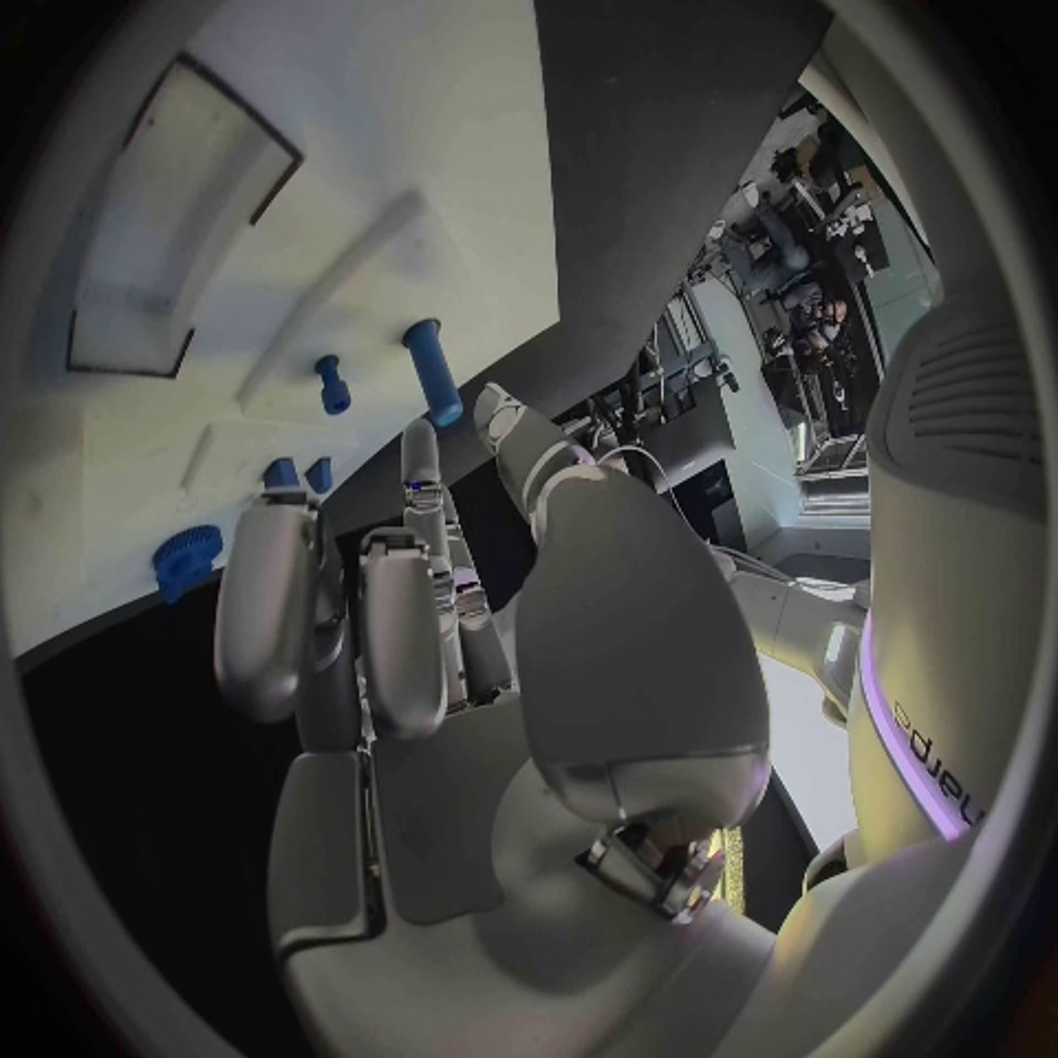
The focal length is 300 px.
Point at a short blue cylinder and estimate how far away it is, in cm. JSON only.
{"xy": [419, 340], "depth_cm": 13.1}
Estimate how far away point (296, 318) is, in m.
0.084
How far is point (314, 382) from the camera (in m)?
0.118
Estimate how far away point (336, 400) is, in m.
0.112
